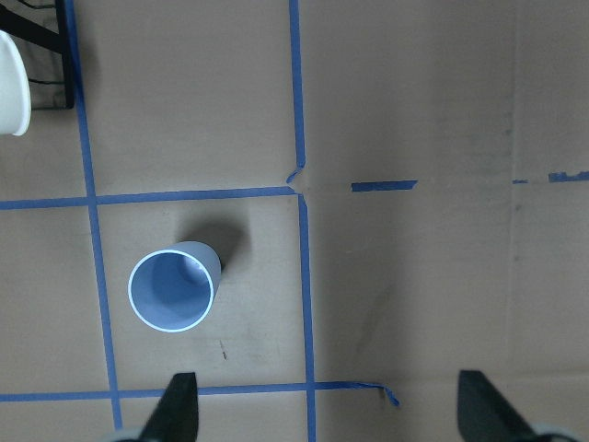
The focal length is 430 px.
What depth does the camera see the spot at (x=99, y=360) at? Report lengths in centimetres. A rough figure will do.
Approx. 52 centimetres.
From this vantage point, how far off is the spot at (x=396, y=412)? Report lengths in centimetres. A rough figure will do.
Approx. 53 centimetres.
From the camera, how far is the spot at (x=512, y=169)? Report lengths in centimetres. A rough figure will do.
Approx. 48 centimetres.
Next, the distance between the spot at (x=19, y=236) and the spot at (x=218, y=181). Report lengths in centimetres. A rough figure will do.
Approx. 24 centimetres.
How far into the scene is the spot at (x=19, y=236), counting from the camera? Report lengths in centimetres. A rough figure will do.
Approx. 49 centimetres.
What's the z-distance of the spot at (x=242, y=164) from the camera? Report lengths in centimetres. A rough figure will do.
Approx. 48 centimetres.
